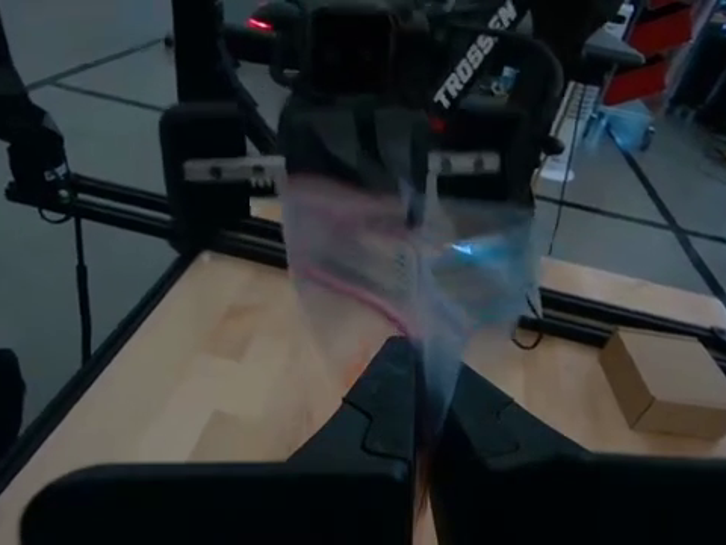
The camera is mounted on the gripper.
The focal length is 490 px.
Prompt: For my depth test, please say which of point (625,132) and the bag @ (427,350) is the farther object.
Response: point (625,132)

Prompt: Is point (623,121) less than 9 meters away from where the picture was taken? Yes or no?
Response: Yes.

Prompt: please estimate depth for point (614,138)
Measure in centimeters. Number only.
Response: 388

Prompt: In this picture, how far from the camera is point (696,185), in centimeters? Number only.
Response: 333

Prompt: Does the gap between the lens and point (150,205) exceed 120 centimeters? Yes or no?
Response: No.

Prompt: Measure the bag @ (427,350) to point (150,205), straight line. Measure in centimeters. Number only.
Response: 67

